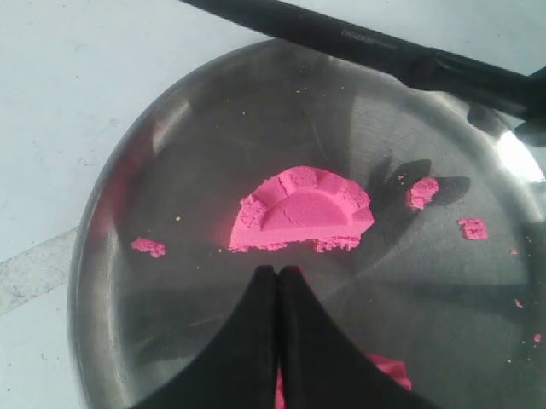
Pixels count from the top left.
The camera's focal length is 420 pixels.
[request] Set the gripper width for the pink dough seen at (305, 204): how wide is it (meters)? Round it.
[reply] 0.04 m.
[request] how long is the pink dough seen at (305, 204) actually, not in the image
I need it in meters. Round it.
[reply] 0.06 m.
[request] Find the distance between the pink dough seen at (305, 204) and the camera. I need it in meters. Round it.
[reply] 0.19 m.
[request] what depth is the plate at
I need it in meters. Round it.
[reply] 0.22 m.
